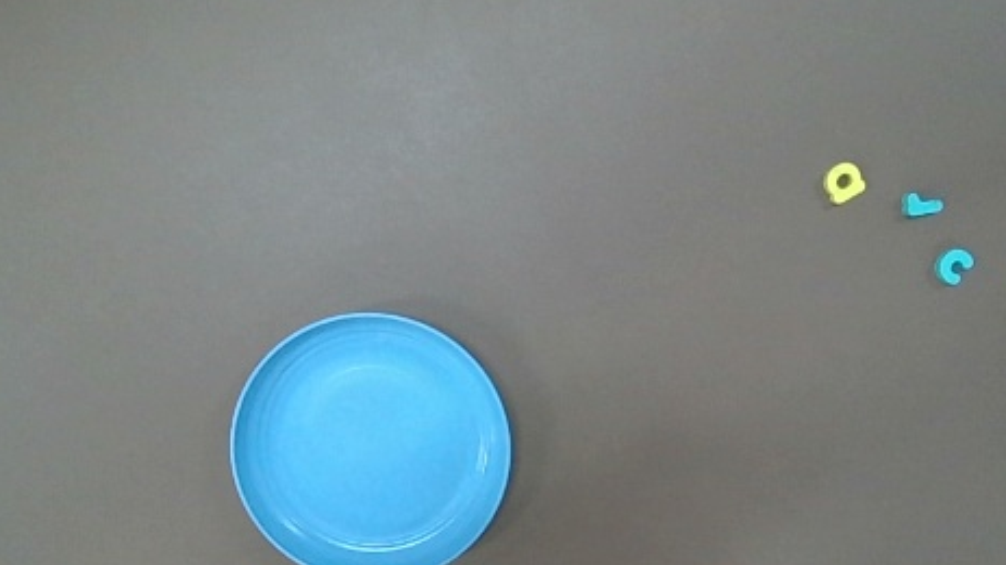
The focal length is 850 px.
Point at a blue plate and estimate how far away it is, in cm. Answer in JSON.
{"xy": [370, 427], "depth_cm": 61.1}
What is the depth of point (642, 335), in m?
0.61
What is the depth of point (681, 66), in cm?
57.5
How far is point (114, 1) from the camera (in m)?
0.56
